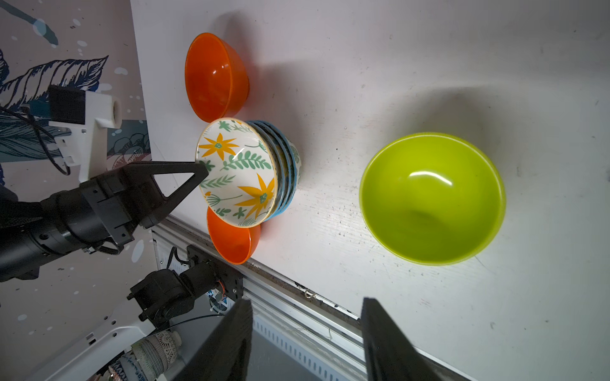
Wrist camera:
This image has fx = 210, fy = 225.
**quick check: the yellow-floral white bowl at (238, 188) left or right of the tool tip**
left

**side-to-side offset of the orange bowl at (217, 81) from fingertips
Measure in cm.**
left: 14.5

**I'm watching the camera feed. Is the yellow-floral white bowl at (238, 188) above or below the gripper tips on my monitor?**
above

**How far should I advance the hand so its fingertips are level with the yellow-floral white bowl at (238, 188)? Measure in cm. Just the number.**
19.6

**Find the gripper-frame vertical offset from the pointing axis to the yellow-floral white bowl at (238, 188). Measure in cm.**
down: 4.1

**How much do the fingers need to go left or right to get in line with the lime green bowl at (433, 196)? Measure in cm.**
right: 13.1

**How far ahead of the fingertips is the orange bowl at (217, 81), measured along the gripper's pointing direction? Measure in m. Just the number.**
0.316

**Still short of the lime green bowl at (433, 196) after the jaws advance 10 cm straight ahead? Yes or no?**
yes

